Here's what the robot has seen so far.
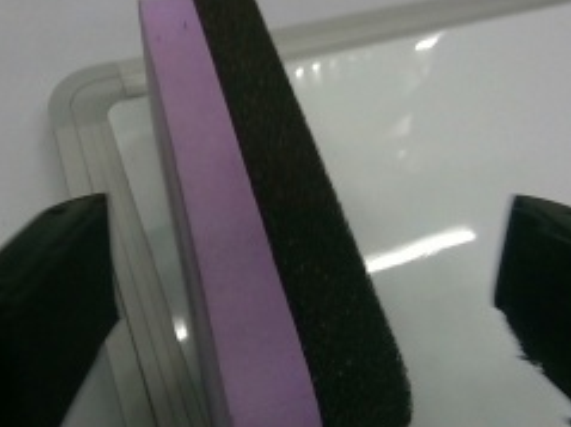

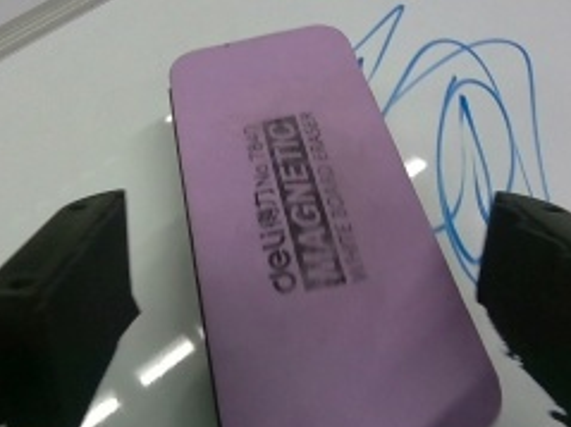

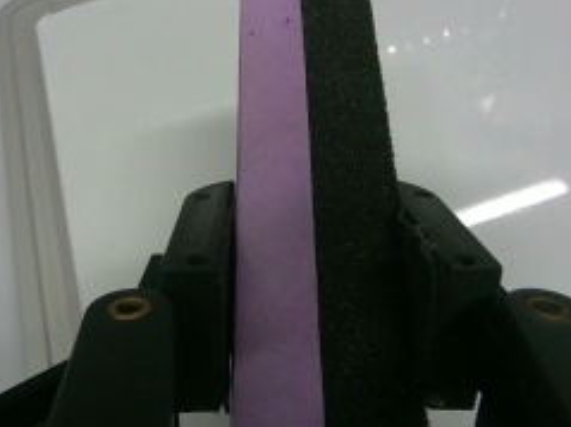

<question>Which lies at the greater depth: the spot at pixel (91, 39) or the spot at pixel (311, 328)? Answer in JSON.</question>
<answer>{"answer": "spot at pixel (91, 39)"}</answer>
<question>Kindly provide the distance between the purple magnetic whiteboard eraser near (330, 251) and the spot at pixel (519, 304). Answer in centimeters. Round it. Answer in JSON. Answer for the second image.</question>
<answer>{"answer_cm": 4}</answer>
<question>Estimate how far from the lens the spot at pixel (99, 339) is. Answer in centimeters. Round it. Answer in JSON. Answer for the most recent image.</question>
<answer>{"answer_cm": 6}</answer>
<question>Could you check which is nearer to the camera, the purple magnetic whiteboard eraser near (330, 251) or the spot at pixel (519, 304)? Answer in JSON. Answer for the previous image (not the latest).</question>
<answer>{"answer": "spot at pixel (519, 304)"}</answer>
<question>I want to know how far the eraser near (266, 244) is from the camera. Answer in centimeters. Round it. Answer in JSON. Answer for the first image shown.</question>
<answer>{"answer_cm": 9}</answer>
